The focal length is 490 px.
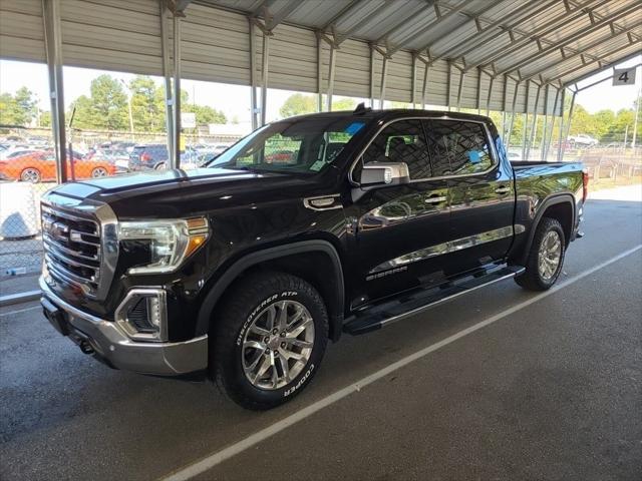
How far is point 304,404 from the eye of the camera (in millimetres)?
3416

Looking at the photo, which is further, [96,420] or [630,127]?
[630,127]

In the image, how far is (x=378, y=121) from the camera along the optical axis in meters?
3.96

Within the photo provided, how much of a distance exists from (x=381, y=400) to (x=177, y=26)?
925 cm

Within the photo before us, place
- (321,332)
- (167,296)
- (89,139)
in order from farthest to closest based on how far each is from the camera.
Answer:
(89,139)
(321,332)
(167,296)

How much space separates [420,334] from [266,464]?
2355mm

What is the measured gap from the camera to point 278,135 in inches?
181

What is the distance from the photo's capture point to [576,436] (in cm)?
304

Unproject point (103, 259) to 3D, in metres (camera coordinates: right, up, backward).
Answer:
(-1.25, -0.11, -2.82)

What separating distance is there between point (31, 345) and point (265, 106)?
909 cm

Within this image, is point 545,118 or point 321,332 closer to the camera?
point 321,332

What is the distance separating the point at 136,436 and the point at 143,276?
106cm

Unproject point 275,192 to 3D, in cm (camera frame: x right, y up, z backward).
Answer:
(-30, 32, -324)

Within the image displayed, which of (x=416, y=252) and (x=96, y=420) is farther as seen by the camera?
(x=416, y=252)

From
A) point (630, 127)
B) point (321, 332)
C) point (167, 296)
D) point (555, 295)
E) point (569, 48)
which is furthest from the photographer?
point (630, 127)

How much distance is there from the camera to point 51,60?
8.70 m

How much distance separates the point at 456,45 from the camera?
1666 cm

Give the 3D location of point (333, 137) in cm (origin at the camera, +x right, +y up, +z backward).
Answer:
(10, 85, -402)

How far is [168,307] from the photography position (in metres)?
2.76

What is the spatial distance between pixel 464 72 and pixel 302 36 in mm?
8727

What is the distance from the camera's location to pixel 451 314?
5.27m

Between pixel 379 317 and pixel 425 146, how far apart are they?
157 centimetres

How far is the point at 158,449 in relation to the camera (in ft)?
9.53
